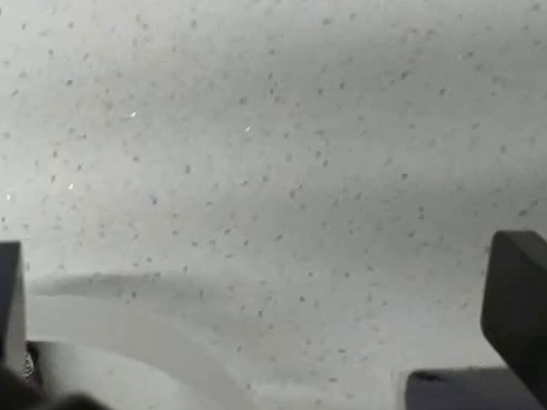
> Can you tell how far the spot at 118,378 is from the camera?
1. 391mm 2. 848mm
1
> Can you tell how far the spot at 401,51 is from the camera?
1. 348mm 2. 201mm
1
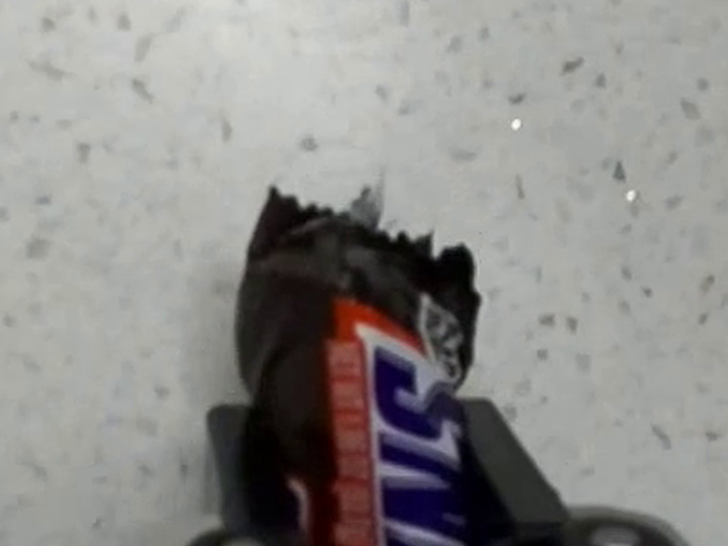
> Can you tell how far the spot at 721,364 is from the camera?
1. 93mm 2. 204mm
2
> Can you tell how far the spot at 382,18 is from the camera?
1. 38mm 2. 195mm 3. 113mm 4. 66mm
2
